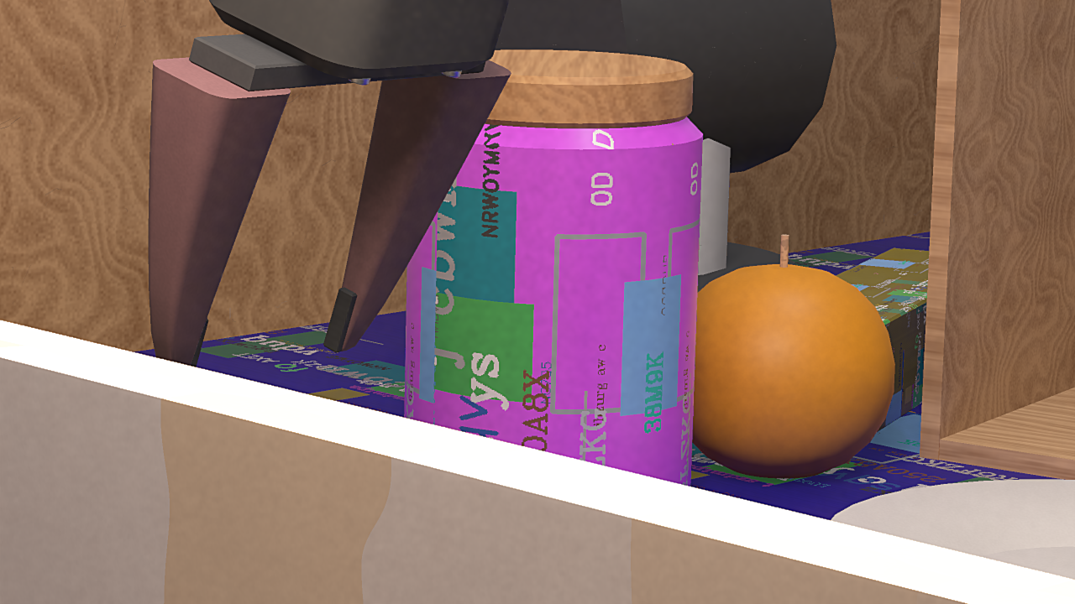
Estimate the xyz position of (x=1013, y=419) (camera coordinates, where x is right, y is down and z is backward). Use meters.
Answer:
(0.161, 0.040, -1.102)

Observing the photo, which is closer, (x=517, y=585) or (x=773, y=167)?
(x=517, y=585)

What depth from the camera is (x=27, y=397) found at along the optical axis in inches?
21.35

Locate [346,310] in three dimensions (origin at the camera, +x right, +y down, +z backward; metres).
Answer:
(-0.046, 0.002, -0.777)

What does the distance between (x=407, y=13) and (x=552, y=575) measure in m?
0.269

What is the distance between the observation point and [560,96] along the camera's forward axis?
0.923 m

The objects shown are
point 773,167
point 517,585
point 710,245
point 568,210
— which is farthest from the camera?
point 773,167

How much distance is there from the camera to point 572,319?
0.931 m

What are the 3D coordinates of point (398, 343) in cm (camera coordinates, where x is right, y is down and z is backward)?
(-5.3, 1.6, -124.4)

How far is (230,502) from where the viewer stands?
508 mm

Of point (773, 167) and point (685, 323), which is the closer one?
point (685, 323)

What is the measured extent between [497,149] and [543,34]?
0.249m

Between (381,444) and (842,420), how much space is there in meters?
0.534

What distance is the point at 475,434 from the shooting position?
94.3 centimetres

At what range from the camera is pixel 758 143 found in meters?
1.227

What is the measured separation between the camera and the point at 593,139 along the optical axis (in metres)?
0.926

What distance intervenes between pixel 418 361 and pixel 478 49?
0.236 meters

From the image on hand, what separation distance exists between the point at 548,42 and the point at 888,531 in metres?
0.308

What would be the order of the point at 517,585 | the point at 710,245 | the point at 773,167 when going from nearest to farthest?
the point at 517,585
the point at 710,245
the point at 773,167

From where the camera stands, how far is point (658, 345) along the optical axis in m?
0.946

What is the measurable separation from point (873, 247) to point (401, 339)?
32.8 cm

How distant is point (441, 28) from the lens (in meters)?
0.720

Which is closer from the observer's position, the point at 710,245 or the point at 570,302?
the point at 570,302
